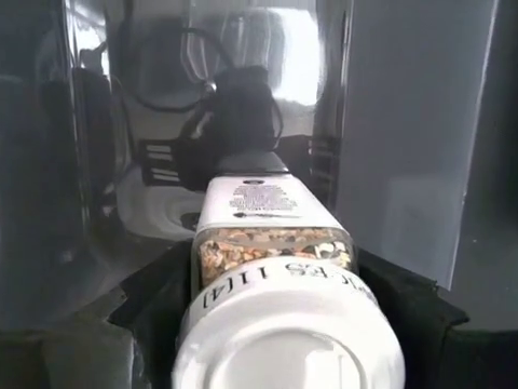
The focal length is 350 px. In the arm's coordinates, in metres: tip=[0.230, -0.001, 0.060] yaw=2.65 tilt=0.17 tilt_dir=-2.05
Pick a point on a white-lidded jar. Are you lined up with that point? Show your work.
White-lidded jar: pixel (275, 292)
Going straight down, the gripper lands at: (267, 254)
Offset right in the picture: about -0.003 m
Offset up in the picture: about 0.010 m (as if seen from straight overhead; perspective puts the point's pixel below the landing spot)
Picture right, in the arm's axes = (cos(yaw), sin(yaw)) = (cos(2.65), sin(2.65)) = (-0.882, 0.472)
Picture up, in the arm's axes = (-sin(yaw), cos(yaw)) = (-0.472, -0.882)
Move = offset right * picture right + offset up * picture up = -0.003 * (-0.882, 0.472) + 0.010 * (-0.472, -0.882) = (-0.002, -0.010) m
Goal = tip + move = (0.230, -0.001) + (-0.002, -0.010) = (0.228, -0.011) m
Length of the move = sqrt((-0.002)^2 + (-0.010)^2) = 0.010 m
Lined up (within 0.02 m)? 0.010 < 0.02, so yes
